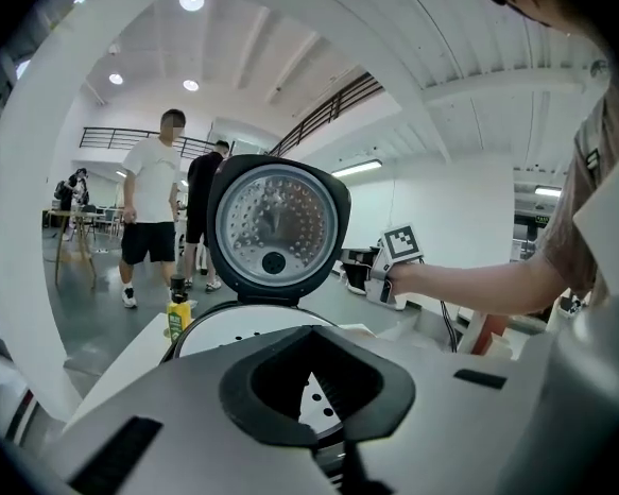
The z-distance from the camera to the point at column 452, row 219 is 1854 mm.
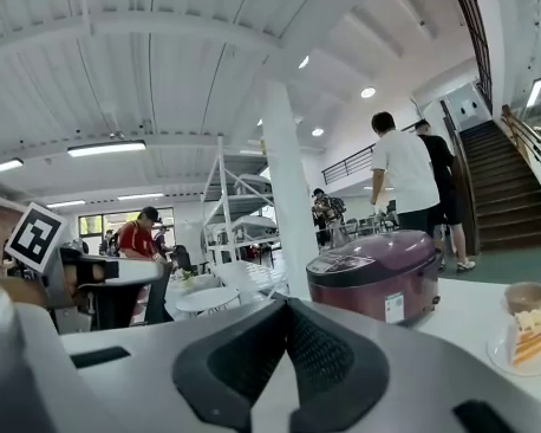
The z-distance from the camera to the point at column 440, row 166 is 1321 mm.
